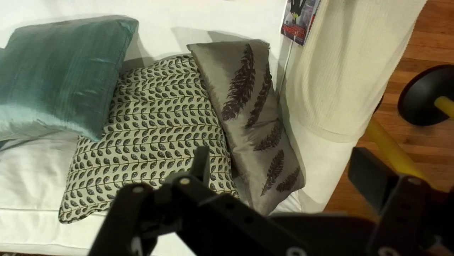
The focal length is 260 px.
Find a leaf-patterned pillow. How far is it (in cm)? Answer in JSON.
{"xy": [152, 117], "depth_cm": 65.2}
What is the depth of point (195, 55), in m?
0.694
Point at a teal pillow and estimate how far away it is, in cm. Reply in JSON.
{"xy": [64, 75], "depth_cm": 57.7}
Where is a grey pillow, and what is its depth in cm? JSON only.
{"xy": [244, 136], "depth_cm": 69.5}
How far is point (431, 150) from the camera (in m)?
1.633
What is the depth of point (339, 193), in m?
1.816
